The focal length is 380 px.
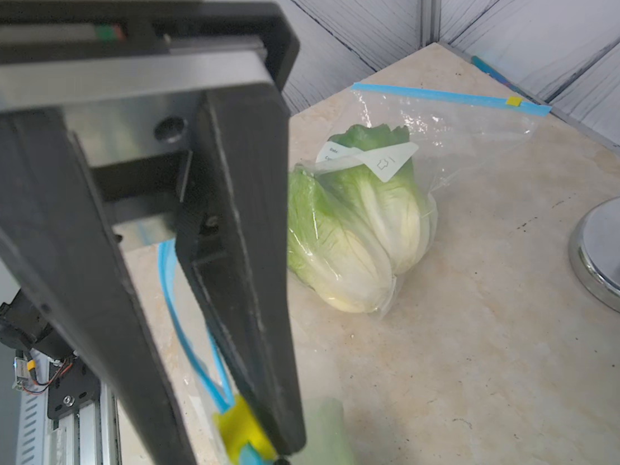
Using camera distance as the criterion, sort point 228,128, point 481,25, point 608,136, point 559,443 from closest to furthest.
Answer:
1. point 228,128
2. point 559,443
3. point 608,136
4. point 481,25

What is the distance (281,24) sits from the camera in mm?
94

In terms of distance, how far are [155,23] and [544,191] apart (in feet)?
1.680

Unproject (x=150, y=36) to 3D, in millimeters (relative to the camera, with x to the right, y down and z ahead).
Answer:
(-33, -37, 75)

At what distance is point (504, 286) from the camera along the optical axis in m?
0.427

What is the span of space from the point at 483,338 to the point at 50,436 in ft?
1.673

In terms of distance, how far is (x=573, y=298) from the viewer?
1.333 feet

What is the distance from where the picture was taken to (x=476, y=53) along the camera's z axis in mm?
656

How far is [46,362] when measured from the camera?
47.1cm

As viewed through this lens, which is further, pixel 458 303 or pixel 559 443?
pixel 458 303

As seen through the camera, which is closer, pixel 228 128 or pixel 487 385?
pixel 228 128

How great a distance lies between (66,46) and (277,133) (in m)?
0.042

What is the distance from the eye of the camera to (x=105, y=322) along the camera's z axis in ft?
0.194

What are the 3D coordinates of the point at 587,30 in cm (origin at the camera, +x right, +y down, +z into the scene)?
(32.5, -22.2, 49.5)

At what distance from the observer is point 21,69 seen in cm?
5.9

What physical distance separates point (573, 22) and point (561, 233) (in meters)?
0.251

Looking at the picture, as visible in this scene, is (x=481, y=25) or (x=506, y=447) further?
(x=481, y=25)

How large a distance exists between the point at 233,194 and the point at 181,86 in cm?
2.2

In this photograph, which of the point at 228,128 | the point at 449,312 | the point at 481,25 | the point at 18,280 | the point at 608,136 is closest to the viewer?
the point at 18,280

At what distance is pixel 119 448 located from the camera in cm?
40.7

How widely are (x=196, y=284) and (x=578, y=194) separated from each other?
1.653 ft

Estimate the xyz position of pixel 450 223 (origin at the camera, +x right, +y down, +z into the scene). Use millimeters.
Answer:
(171, -9, 488)

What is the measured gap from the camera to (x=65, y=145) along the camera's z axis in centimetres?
5.8
